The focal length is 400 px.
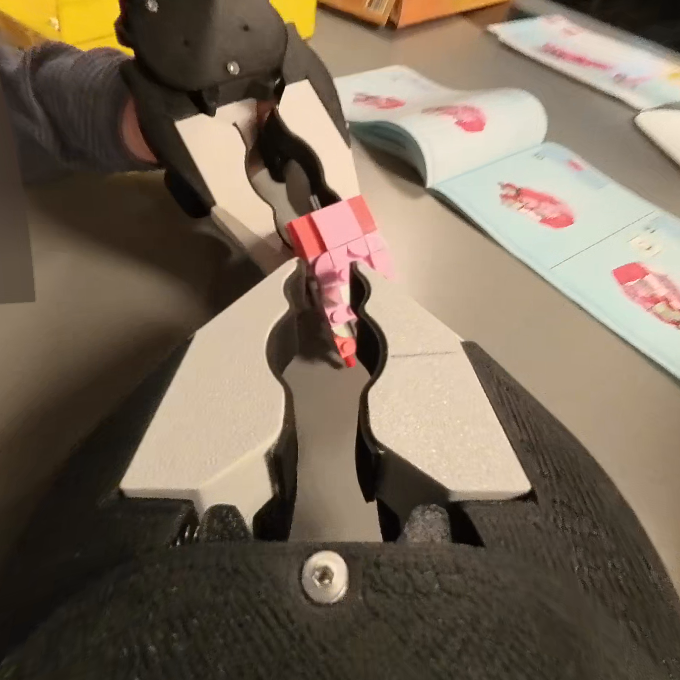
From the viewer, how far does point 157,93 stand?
16.4cm

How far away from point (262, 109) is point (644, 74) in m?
0.460

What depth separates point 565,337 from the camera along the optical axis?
0.213m

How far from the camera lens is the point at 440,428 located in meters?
0.077

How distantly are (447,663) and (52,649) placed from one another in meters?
0.043

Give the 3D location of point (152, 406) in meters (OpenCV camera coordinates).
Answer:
(-0.037, 0.012, 0.080)

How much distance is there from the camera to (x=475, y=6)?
1.735 feet

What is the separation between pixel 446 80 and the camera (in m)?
0.393

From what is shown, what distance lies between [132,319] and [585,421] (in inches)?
8.83

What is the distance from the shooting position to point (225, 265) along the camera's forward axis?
0.231 metres

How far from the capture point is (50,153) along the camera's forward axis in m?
0.237

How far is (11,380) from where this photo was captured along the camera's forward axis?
183mm

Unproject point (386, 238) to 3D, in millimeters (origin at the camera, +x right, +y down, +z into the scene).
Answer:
(29, -67, 251)

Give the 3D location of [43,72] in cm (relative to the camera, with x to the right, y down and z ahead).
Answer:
(-17.4, -15.8, 21.2)

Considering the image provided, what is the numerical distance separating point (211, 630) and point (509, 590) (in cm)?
3.6

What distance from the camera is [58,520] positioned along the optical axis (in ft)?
0.204
